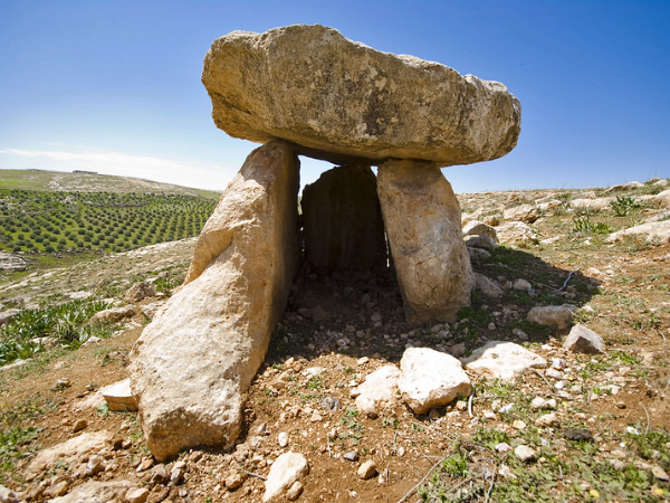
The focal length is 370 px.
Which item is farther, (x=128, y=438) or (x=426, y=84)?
(x=426, y=84)

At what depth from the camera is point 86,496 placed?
2805mm

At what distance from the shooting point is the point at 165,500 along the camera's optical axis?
9.22 feet

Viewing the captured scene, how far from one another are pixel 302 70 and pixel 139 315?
520 cm

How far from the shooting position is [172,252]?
13891mm

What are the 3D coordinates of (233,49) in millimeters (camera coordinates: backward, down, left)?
(-4484, -2447, 1227)

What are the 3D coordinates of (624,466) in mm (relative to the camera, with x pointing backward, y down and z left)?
(-2428, 1413, -1905)

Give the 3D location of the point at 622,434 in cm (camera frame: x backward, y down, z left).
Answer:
(-268, 133, -209)

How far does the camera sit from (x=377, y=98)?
4.39m

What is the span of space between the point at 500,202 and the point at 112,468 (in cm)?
1447

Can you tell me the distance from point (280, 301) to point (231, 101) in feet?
9.19

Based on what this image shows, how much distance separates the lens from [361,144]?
4.66 metres

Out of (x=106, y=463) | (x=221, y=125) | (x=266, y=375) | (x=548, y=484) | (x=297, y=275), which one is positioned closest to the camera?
(x=548, y=484)

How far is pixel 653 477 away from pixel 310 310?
403 centimetres

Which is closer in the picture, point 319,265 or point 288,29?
point 288,29

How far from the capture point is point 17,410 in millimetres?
3920

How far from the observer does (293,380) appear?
3971 millimetres

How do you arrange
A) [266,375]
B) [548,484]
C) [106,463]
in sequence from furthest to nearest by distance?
1. [266,375]
2. [106,463]
3. [548,484]

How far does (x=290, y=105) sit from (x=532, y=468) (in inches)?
165

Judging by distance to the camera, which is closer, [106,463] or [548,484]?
[548,484]

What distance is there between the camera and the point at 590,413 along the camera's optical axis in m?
2.97

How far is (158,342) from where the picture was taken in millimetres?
3826

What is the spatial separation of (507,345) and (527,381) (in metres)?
0.54
